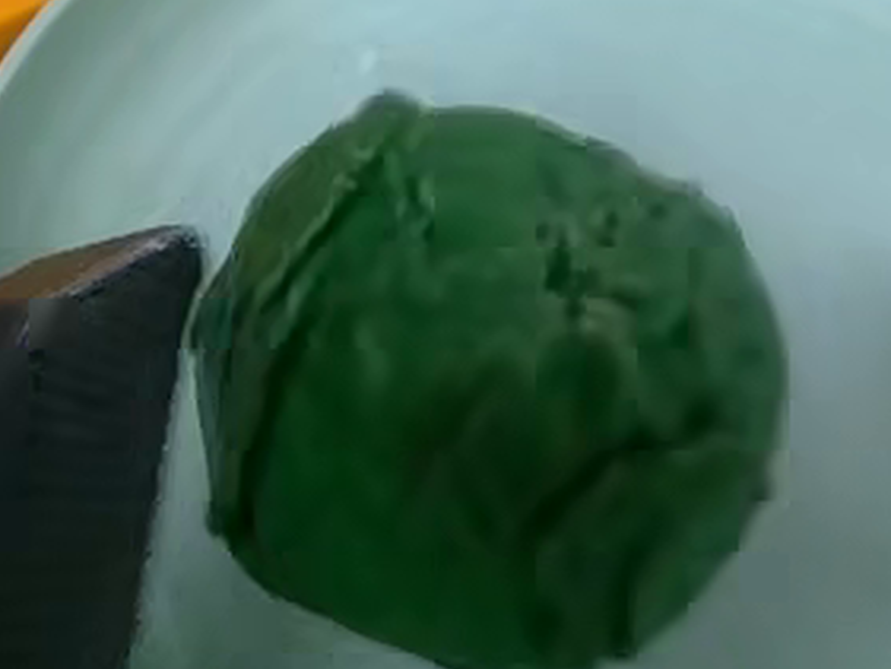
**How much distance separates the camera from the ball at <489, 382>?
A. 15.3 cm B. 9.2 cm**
B

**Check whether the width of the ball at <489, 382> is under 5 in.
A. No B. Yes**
B

